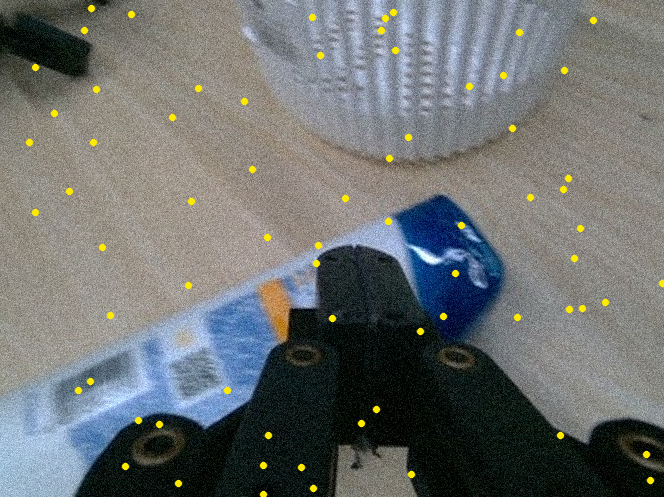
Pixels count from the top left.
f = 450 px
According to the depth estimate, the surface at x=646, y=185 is 18 cm from the camera.
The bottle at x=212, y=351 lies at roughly 13 cm from the camera.
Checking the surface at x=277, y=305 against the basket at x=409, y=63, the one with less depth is the surface at x=277, y=305.
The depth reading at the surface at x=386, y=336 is 7 cm.
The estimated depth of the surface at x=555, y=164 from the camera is 19 cm.
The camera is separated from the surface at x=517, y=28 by 15 cm.
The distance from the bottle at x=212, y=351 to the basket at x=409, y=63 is 12 cm.
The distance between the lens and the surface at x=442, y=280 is 14 cm.
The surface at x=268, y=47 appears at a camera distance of 18 cm.
